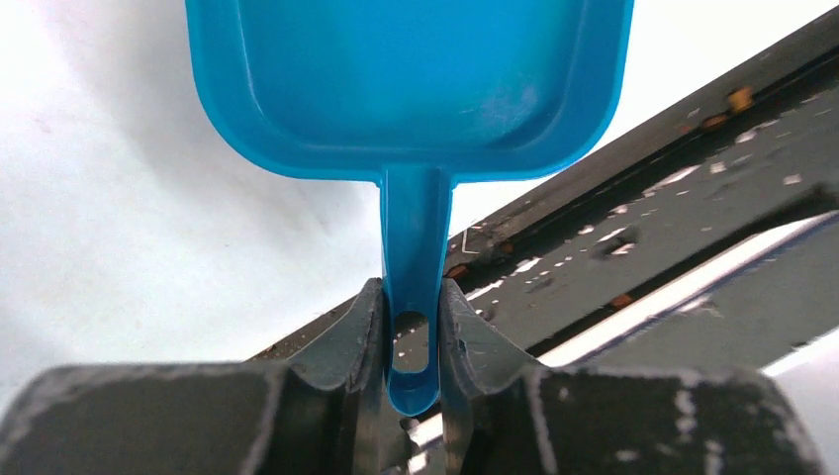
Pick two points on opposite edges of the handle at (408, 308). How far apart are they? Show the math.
Real span ≈ 7.6 cm
Endpoints: (401, 413), (418, 167)
Apparent span = √((418 - 401)² + (413 - 167)²) = 247 px
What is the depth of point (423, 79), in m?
0.131
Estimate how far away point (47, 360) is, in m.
0.181
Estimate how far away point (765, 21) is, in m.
0.176
